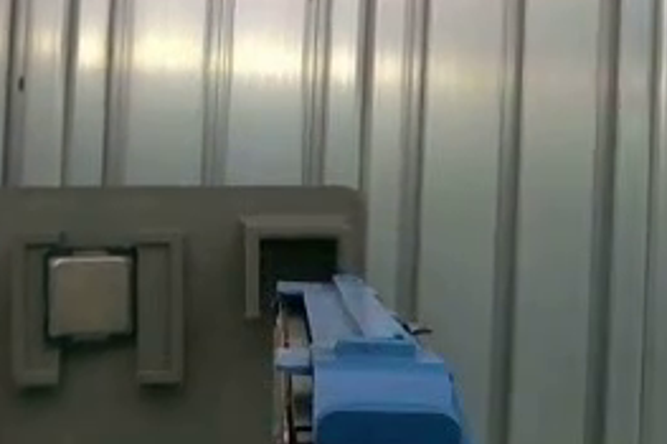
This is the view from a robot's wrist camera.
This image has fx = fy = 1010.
Say right or left: which way should the processor chip move to be centred horizontally in this photo?
right
is the processor chip less than 6 centimetres across
Yep
